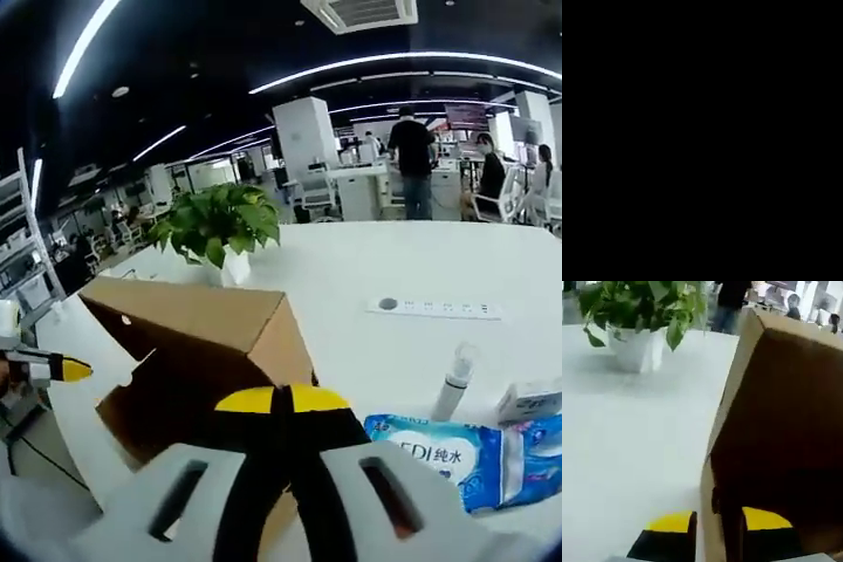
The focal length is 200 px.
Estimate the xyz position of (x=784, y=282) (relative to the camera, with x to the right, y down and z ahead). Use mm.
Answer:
(1287, -2290, 2532)

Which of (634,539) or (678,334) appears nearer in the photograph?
(634,539)

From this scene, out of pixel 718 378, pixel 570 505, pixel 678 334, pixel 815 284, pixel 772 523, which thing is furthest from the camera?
pixel 815 284

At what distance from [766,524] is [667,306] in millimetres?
477

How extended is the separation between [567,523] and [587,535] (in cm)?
3.6

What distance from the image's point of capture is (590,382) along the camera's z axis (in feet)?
1.511

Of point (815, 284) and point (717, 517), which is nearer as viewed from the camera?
point (717, 517)

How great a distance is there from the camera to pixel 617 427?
1.164ft

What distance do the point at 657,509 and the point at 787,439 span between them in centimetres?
19.0

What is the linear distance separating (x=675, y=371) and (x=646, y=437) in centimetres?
27.7

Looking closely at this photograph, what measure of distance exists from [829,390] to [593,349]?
742 millimetres

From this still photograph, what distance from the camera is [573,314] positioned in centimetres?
383.1

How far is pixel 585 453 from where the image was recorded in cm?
29.6

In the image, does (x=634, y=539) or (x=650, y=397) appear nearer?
(x=634, y=539)

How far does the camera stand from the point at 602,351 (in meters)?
0.628

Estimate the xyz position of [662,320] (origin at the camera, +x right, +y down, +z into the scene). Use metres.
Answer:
(-0.099, -0.241, 0.438)

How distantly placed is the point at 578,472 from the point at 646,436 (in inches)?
5.43

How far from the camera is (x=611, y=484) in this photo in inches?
10.41

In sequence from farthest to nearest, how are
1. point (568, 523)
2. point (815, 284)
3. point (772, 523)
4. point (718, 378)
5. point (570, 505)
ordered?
point (815, 284) → point (718, 378) → point (570, 505) → point (568, 523) → point (772, 523)

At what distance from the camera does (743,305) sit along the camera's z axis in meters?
2.523

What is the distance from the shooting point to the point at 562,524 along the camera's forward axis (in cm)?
19.6

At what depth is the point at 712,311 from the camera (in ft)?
8.591

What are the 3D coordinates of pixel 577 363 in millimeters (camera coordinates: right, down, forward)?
(-403, -181, 534)
